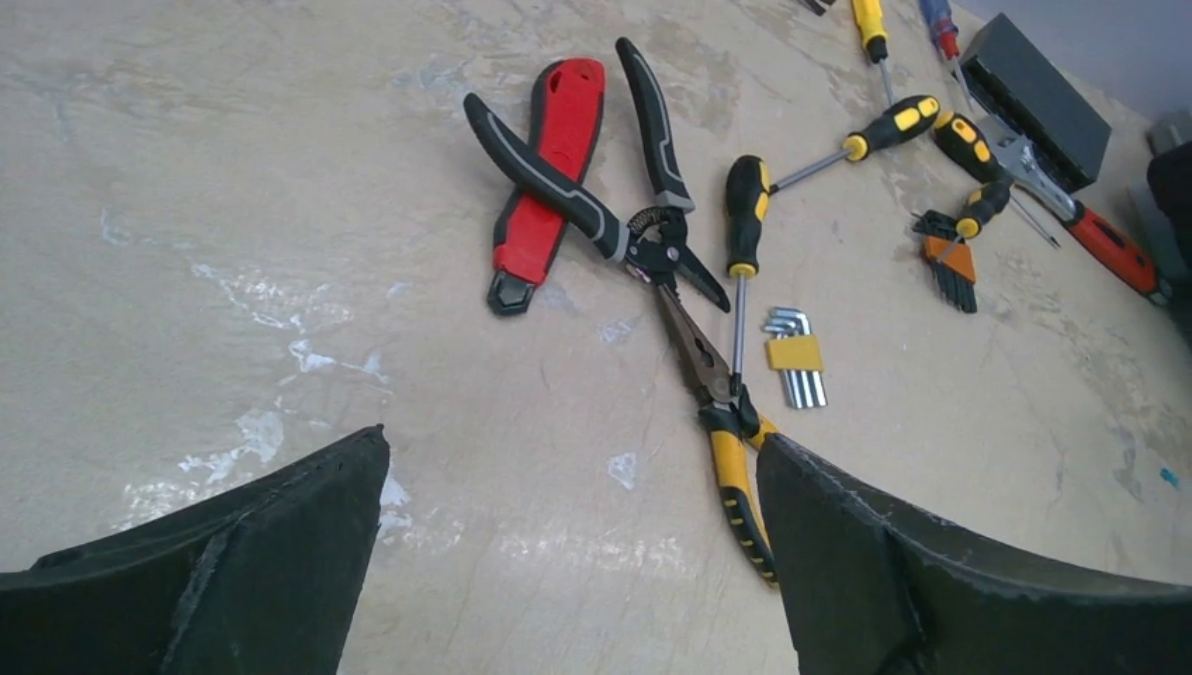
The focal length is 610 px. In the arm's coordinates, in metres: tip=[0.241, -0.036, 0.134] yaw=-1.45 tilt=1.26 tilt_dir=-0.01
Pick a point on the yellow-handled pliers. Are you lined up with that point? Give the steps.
Yellow-handled pliers: at (730, 418)
Spot straight below the gripper: (471, 505)
Error right in the image: about 0.123 m
Error up in the image: about 0.046 m
Image right, in the arm's axes = (cos(yaw), sin(yaw)) = (cos(-1.45), sin(-1.45)) = (0.121, -0.993)
Image up, in the arm's axes = (-sin(yaw), cos(yaw)) = (0.993, 0.121)
Move = error right * image right + error up * image up = 0.123 * (0.121, -0.993) + 0.046 * (0.993, 0.121) = (0.061, -0.117) m
Target = tip + move = (0.241, -0.036) + (0.061, -0.117) = (0.302, -0.153) m
Length of the move = sqrt(0.061^2 + (-0.117)^2) = 0.132 m
Lined up (within 0.02 m)? 0.132 >= 0.02, so no
